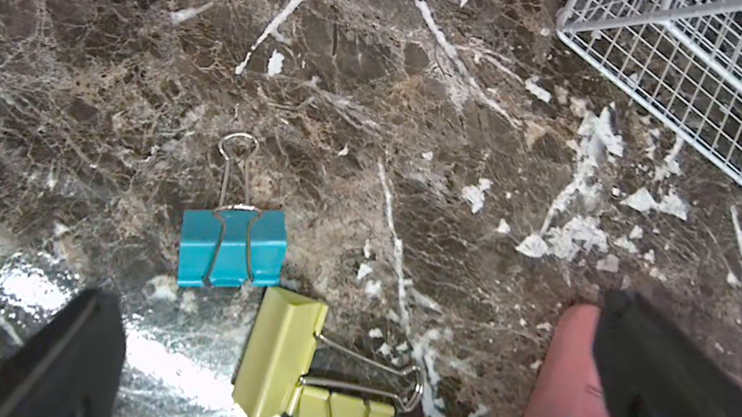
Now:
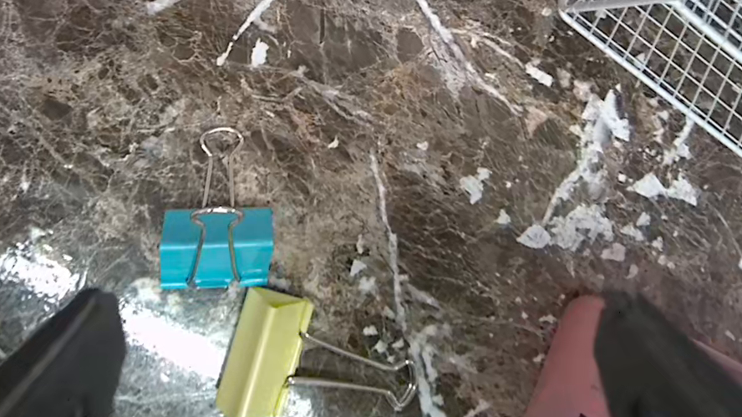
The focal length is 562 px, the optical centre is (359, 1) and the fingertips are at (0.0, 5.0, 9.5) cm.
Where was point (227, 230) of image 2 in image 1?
[245, 230]
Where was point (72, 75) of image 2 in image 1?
[99, 79]
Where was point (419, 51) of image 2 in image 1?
[426, 65]
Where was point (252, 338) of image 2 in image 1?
[270, 335]
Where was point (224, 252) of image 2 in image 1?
[240, 252]
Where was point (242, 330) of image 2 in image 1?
[261, 327]
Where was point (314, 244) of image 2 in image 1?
[324, 247]
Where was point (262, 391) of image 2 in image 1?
[277, 388]
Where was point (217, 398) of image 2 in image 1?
[234, 393]
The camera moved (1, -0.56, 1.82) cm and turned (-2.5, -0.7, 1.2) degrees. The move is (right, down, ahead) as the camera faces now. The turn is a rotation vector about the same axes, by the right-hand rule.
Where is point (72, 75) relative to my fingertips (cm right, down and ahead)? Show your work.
Match in image 1: (99, 79)
Lens distortion: small
Corrected for the turn = (99, 79) rotated by (2.5, 0.7, -1.2) degrees = (110, 59)
Disparity in x = 110 - 72 = 38 px
Pixels from centre = 110 - 359 = -249 px
Depth = (focal length · move right - pixels from centre · move ahead) / disparity = (562 · 1 - (-249) · 1.82) / 38 = (562 - (-453.18)) / 38 = 1015.18 / 38 = 26.7 cm
Right of the camera ≈ -13.6 cm
Down from the camera ≈ 3.3 cm
Offset = (right, down, depth) - fingertips = (-13.6, 3.3, 26.7) - (0.0, 5.0, 9.5) = (-13.6, -1.7, 17.2) cm
Would closing now pinch that exact spot? no
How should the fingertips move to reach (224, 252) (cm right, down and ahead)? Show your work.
Match in image 1: (240, 252)
Lens distortion: small
Corrected for the turn = (240, 252) rotated by (2.5, 0.7, -1.2) degrees = (254, 225)
Disparity in x = 254 - 224 = 30 px
Pixels from centre = 254 - 359 = -105 px
Depth = (focal length · move right - pixels from centre · move ahead) / disparity = (562 · 1 - (-105) · 1.82) / 30 = (562 - (-191.1)) / 30 = 753.1 / 30 = 25.1 cm
Right of the camera ≈ -6.0 cm
Down from the camera ≈ 10.5 cm
Offset = (right, down, depth) - fingertips = (-6.0, 10.5, 25.1) - (0.0, 5.0, 9.5) = (-6.0, 5.5, 15.6) cm
Would closing now pinch that exact spot? no
